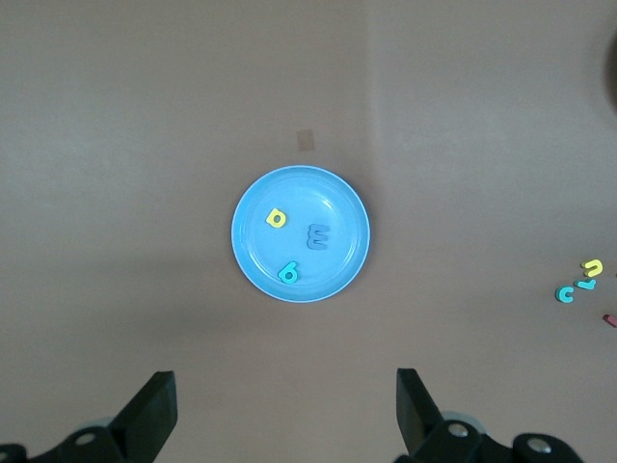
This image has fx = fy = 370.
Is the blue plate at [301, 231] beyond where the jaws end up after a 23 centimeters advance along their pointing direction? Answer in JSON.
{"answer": true}
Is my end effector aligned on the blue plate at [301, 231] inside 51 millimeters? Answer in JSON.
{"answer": true}
